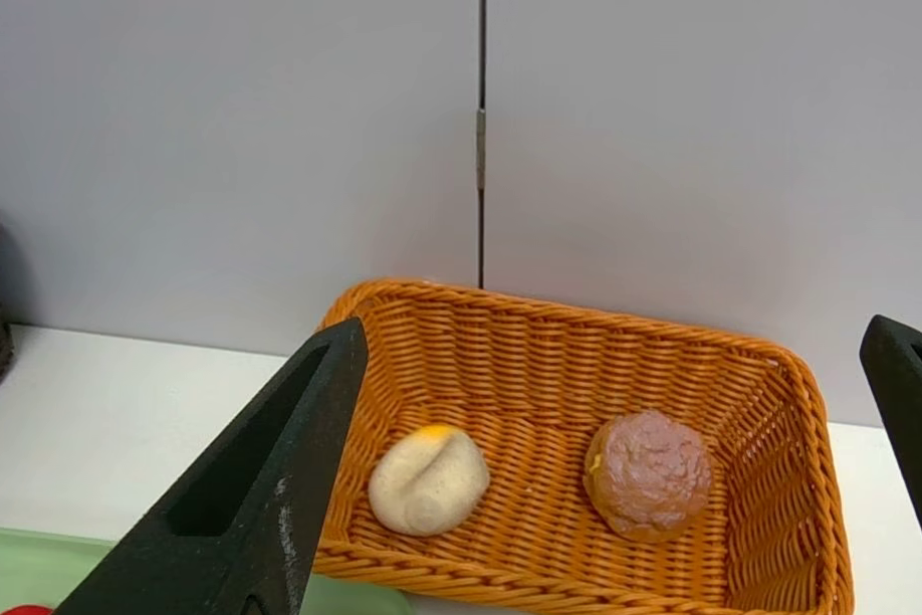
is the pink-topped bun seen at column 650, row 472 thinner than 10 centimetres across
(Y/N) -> Y
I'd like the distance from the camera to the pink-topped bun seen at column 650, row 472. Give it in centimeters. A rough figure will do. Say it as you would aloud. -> thirty-six centimetres
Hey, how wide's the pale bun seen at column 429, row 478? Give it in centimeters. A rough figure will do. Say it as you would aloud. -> seven centimetres
